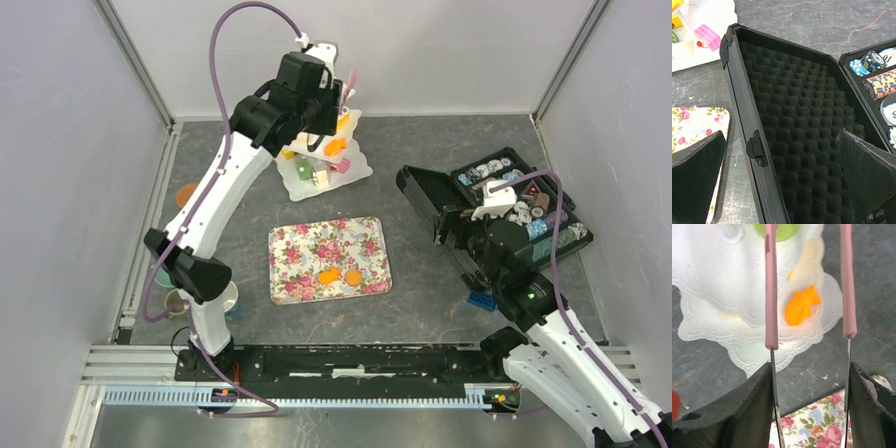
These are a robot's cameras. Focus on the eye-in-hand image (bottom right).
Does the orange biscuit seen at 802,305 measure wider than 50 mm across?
No.
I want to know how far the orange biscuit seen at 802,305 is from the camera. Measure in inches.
13.4 in.
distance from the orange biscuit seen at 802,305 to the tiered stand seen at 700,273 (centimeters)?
14.5 cm.
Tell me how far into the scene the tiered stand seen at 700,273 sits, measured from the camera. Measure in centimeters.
22.8 cm.
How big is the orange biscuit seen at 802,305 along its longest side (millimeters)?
63 mm.
